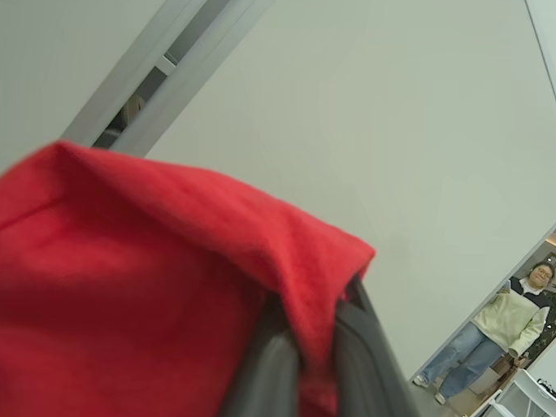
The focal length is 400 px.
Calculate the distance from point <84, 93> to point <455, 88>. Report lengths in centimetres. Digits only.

58.5

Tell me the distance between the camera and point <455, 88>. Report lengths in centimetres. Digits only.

68.7

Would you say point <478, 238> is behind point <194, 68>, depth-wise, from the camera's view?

Yes.

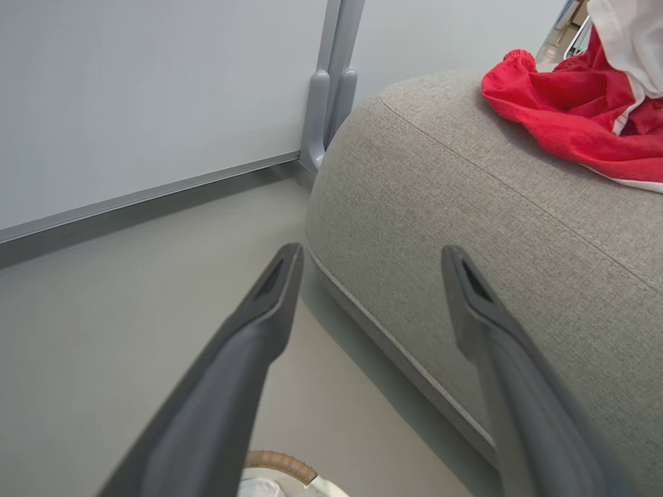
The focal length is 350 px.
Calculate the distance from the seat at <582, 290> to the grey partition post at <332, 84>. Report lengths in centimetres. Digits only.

54.3

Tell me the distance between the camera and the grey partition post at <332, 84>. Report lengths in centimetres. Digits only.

62.4

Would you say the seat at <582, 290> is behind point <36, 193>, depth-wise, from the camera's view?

No.

